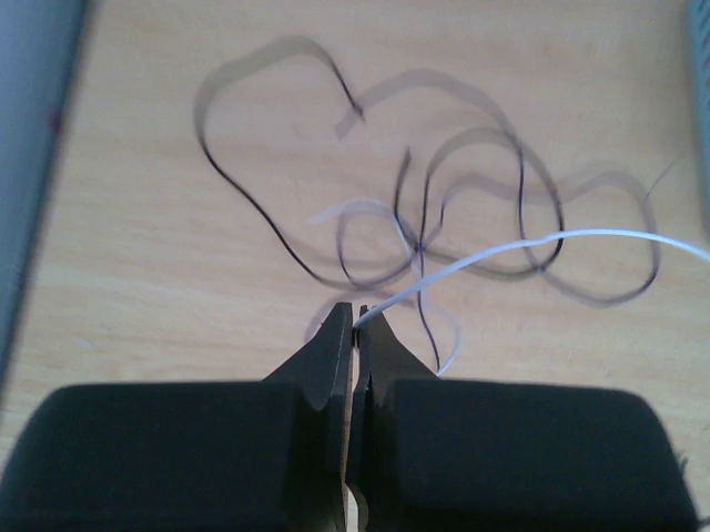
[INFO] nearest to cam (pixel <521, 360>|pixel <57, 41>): Pixel <521, 360>
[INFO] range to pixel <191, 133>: 13.3 inches
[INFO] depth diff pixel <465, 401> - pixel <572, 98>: -11.1 inches
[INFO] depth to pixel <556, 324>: 11.7 inches
